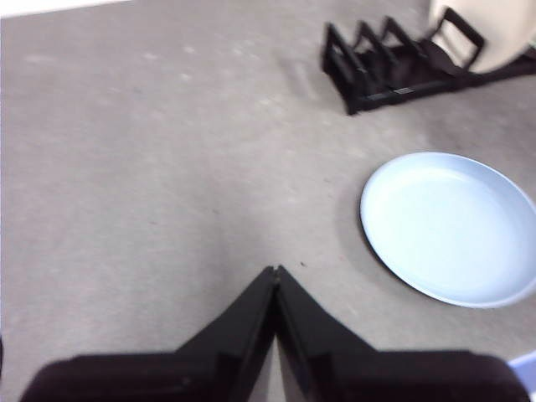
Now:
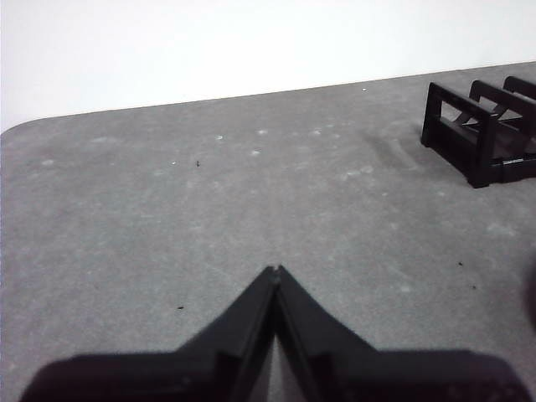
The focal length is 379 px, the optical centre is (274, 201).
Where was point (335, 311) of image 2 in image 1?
[250, 219]
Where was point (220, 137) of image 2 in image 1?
[151, 56]
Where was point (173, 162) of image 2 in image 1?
[113, 89]
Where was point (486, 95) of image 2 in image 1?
[365, 34]
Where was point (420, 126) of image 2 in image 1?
[321, 48]
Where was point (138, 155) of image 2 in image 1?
[79, 79]
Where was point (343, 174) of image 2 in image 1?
[258, 103]
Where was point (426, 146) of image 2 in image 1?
[323, 71]
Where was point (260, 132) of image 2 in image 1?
[187, 50]
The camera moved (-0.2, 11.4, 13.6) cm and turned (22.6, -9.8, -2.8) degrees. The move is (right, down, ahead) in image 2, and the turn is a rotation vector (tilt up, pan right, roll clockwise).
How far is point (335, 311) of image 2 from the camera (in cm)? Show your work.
Match in image 1: (250, 219)
Lens distortion: small
Without the rotation = (250, 219) rotated by (-22.6, 9.8, 2.8) degrees = (312, 381)
Parallax in y = 381 - 311 = 70 px
Pixels from centre = 381 - 201 = 180 px
Depth = (focal length * move down - pixels from centre * move ahead) / parallax = (379 * 11.4 - 180 * 13.6) / 70 = (4320.6 - 2448) / 70 = 1872.6 / 70 = 26.8 cm
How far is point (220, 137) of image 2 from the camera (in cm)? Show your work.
Match in image 1: (151, 56)
Lens distortion: small
Without the rotation = (151, 56) rotated by (-22.6, 9.8, 2.8) degrees = (229, 211)
Parallax in y = 211 - 137 = 74 px
Pixels from centre = 211 - 201 = 10 px
Depth = (focal length * move down - pixels from centre * move ahead) / parallax = (379 * 11.4 - 10 * 13.6) / 74 = (4320.6 - 136) / 74 = 4184.6 / 74 = 56.5 cm
